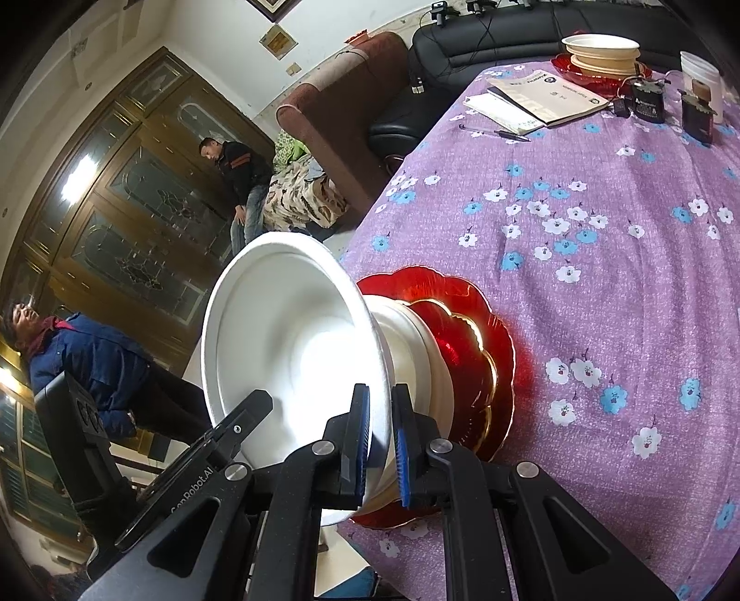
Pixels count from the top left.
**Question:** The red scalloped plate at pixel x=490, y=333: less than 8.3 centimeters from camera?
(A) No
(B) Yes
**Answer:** A

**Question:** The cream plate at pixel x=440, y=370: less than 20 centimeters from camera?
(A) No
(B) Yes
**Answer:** B

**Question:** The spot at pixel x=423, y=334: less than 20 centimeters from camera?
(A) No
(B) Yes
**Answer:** B

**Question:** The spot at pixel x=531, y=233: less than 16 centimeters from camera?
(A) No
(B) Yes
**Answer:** A

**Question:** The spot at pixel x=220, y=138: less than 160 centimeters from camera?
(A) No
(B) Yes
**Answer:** A

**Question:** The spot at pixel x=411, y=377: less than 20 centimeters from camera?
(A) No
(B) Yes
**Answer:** B

